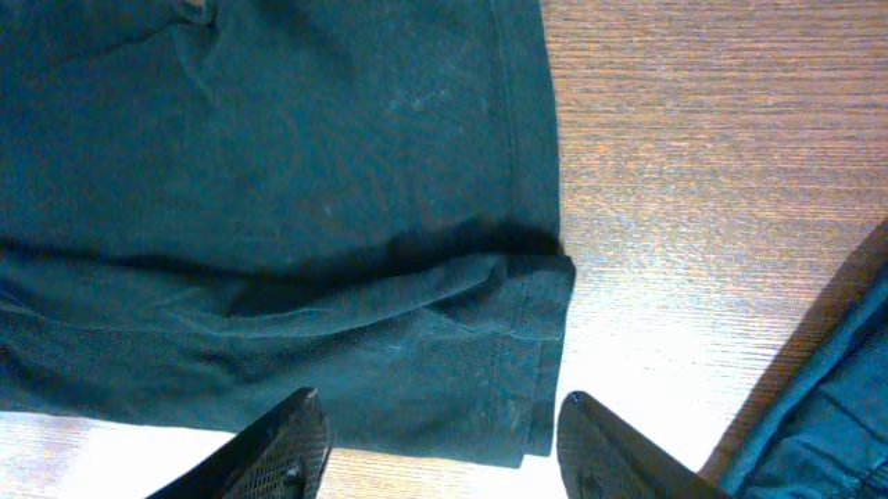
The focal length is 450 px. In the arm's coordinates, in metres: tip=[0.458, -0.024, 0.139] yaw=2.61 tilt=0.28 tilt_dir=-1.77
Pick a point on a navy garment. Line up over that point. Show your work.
Navy garment: pixel (279, 157)
Where the gripper would land: (466, 276)
Offset right in the image ≈ -0.102 m
Offset up in the image ≈ 0.059 m
Image right, in the arm's axes = (cos(yaw), sin(yaw)) = (cos(2.61), sin(2.61)) = (-0.862, 0.507)
Image up, in the arm's axes = (-sin(yaw), cos(yaw)) = (-0.507, -0.862)
Move = offset right × image right + offset up × image up = -0.102 × (-0.862, 0.507) + 0.059 × (-0.507, -0.862) = (0.058, -0.103) m
New position = tip + move = (0.458, -0.024) + (0.058, -0.103) = (0.516, -0.127) m
Distance to move = √(0.058² + (-0.103)²) = 0.118 m
Lined up before the move (within 0.02 m)? 0.118 ≥ 0.02, so no
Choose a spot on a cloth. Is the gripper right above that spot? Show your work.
Cloth: pixel (815, 448)
Where the gripper would land: (466, 276)
Offset right in the image ≈ 0.172 m
Offset up in the image ≈ -0.081 m
Image right, in the arm's axes = (cos(yaw), sin(yaw)) = (cos(2.61), sin(2.61)) = (-0.862, 0.507)
Image up, in the arm's axes = (-sin(yaw), cos(yaw)) = (-0.507, -0.862)
Move = offset right × image right + offset up × image up = 0.172 × (-0.862, 0.507) + (-0.081) × (-0.507, -0.862) = (-0.107, 0.157) m
New position = tip + move = (0.458, -0.024) + (-0.107, 0.157) = (0.351, 0.133) m
Distance to move = √((-0.107)² + 0.157²) = 0.190 m
Lined up (within 0.02 m)? 0.190 ≥ 0.02, so no
